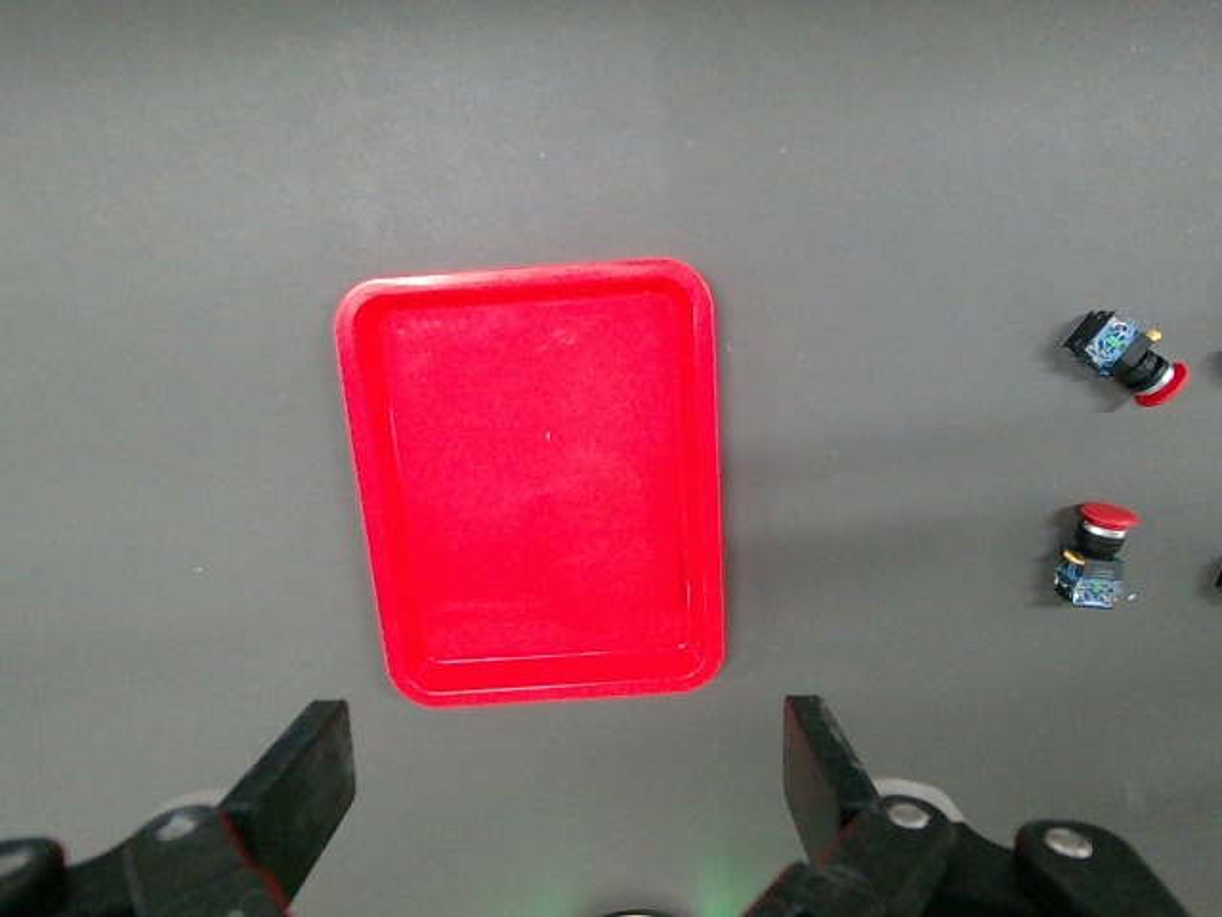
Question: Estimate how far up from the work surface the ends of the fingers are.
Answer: The tips are 40.8 cm up.

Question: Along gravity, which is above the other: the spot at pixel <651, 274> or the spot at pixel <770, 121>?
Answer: It's the spot at pixel <651, 274>.

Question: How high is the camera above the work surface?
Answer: The camera is at 55.3 cm.

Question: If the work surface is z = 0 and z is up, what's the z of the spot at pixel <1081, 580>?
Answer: Its height is 2.5 cm.

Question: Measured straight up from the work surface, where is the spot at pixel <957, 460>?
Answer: It's 0.0 cm up.

